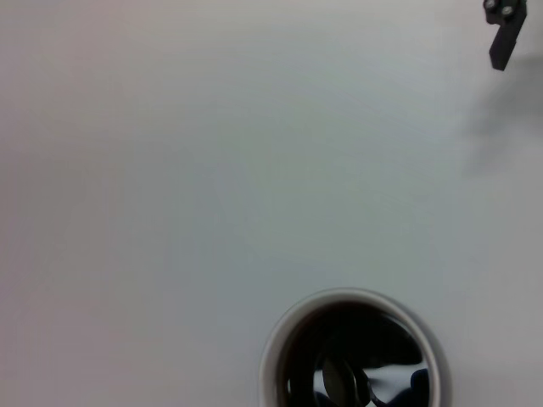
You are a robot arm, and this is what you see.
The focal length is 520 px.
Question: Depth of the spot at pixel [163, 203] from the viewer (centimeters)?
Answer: 37.7cm.

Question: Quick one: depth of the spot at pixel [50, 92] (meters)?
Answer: 0.440m.

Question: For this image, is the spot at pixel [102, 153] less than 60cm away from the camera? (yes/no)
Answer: Yes.

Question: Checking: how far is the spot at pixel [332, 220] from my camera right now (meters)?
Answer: 0.338m.

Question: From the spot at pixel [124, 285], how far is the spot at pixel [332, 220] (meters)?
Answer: 0.153m.

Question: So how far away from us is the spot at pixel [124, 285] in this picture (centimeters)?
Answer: 36.5cm.

